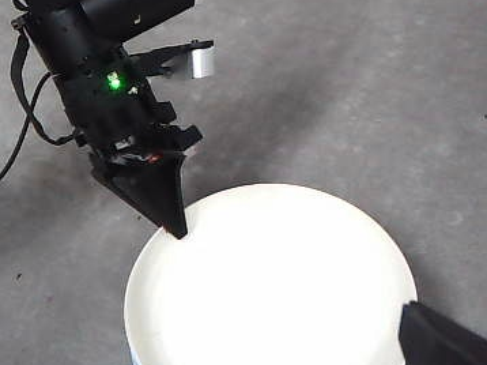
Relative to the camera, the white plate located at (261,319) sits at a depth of 17.8 in.
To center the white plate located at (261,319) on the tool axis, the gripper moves 2.5 in to the right and 7.5 in down.
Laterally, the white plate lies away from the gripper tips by 2.5 in to the right.
